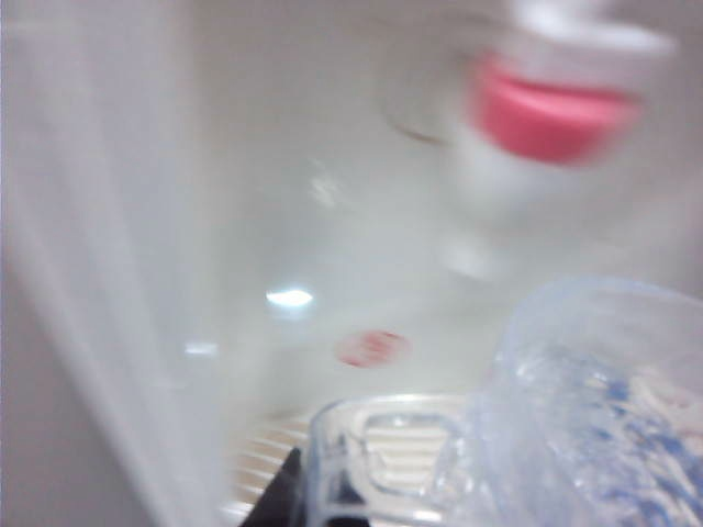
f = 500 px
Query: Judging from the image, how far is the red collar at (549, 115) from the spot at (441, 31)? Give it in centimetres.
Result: Roughly 5.5 cm in a straight line.
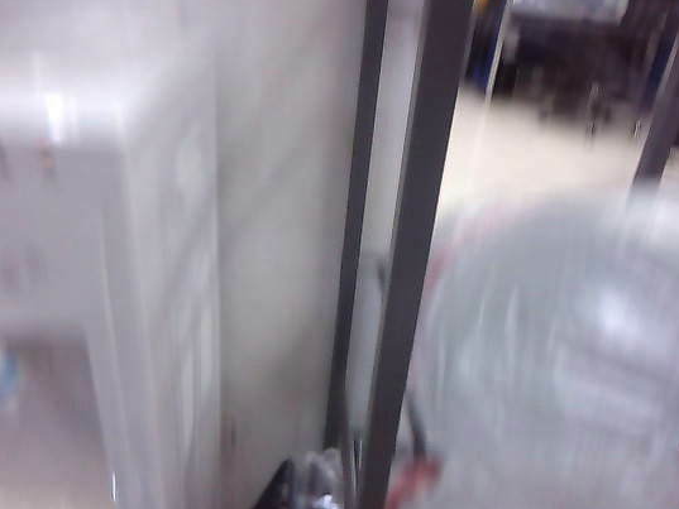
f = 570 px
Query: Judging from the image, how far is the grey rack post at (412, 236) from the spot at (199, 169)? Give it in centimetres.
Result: Roughly 25.8 cm in a straight line.
